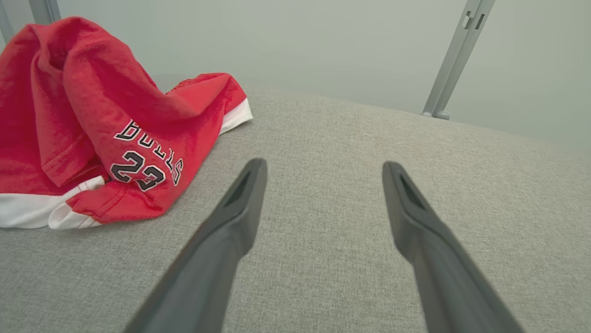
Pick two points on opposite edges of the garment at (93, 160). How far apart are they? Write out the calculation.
Physical span ≈ 12.7 cm
Opposite edges: (68, 228), (133, 57)
Span in pixels = sqrt((133 - 68)^2 + (228 - 57)^2) = 183 px
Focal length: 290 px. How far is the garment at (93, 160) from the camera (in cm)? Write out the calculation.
Depth = focal length * physical span / span in pixels = 290 * 12.7 / 183 = 20.1 cm
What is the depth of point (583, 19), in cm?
64.7
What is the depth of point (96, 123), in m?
0.198
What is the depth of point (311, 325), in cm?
18.3
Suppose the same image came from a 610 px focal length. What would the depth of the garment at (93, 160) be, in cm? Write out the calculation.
Depth = focal length * physical span / span in pixels = 610 * 12.7 / 183 = 42.3 cm
